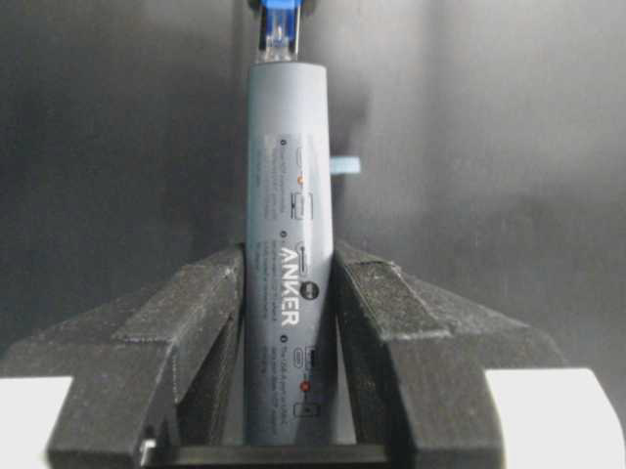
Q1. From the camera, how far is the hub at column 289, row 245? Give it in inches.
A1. 5.9 in

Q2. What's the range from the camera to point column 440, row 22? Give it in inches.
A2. 10.8 in

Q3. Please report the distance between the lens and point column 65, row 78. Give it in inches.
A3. 10.5 in

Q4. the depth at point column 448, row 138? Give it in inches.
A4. 10.7 in

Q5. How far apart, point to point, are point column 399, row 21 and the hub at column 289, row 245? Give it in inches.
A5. 6.5 in

